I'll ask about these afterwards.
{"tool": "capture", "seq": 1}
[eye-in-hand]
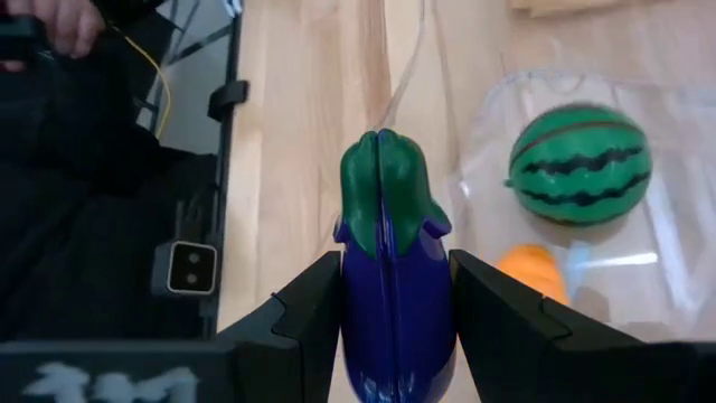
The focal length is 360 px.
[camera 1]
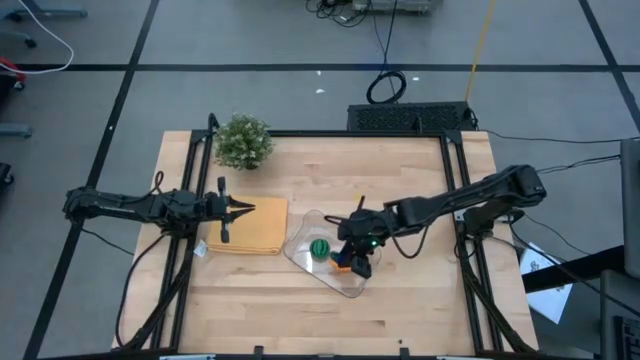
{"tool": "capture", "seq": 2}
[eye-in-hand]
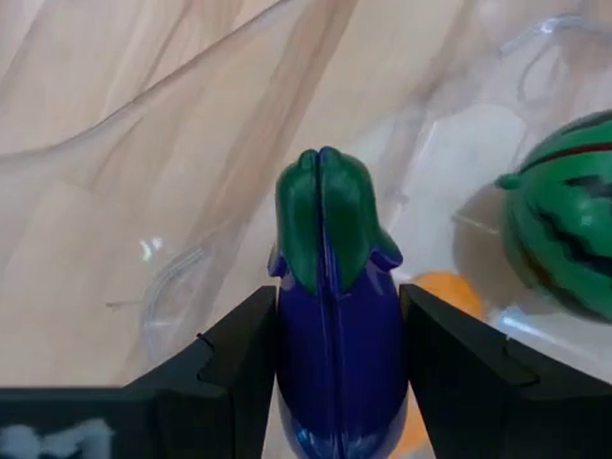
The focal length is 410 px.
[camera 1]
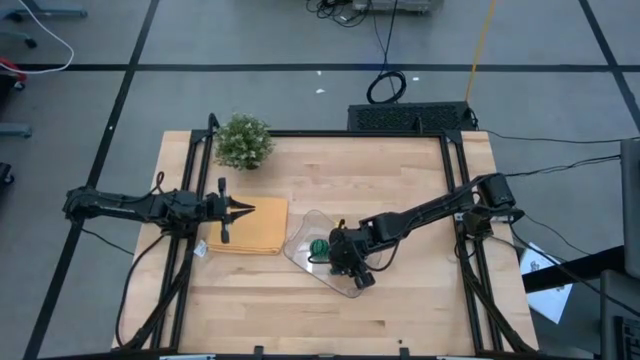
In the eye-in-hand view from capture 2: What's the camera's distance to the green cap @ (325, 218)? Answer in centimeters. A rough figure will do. 8
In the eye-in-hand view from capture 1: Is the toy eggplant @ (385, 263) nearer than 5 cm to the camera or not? No
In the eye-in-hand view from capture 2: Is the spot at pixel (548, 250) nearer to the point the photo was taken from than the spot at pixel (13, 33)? Yes
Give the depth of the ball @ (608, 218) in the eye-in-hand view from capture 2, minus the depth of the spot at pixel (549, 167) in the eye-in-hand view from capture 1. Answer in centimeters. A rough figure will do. -6
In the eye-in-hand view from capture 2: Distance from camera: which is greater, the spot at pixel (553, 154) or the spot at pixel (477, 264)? spot at pixel (477, 264)
